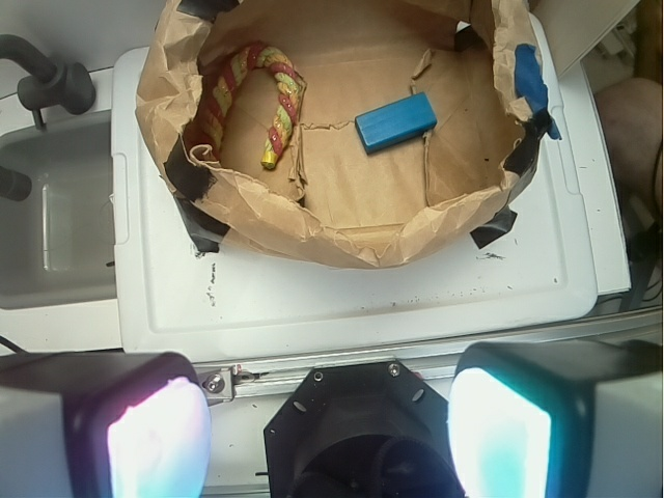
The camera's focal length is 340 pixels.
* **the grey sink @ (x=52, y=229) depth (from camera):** 364 millimetres
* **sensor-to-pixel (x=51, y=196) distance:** 364 millimetres
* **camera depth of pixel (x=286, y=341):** 281 millimetres
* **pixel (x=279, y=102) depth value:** 277 millimetres
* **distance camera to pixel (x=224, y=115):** 290 millimetres
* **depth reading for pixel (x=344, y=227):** 281 millimetres
